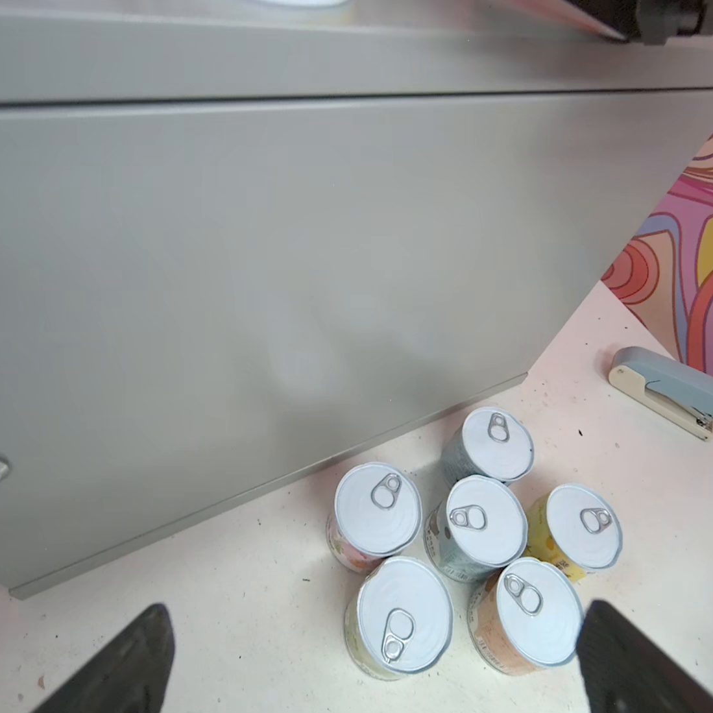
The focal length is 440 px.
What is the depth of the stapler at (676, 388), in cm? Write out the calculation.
Actual span ≈ 6.7 cm
Edges: (664, 416), (687, 366)
Span in pixels = √((687 − 664)² + (416 − 366)²) = 55 px
Depth = focal length × actual span ÷ span in pixels = 440 × 6.7 ÷ 55 = 53.6 cm
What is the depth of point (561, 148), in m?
0.244
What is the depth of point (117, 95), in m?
0.125
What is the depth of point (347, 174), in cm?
18.6
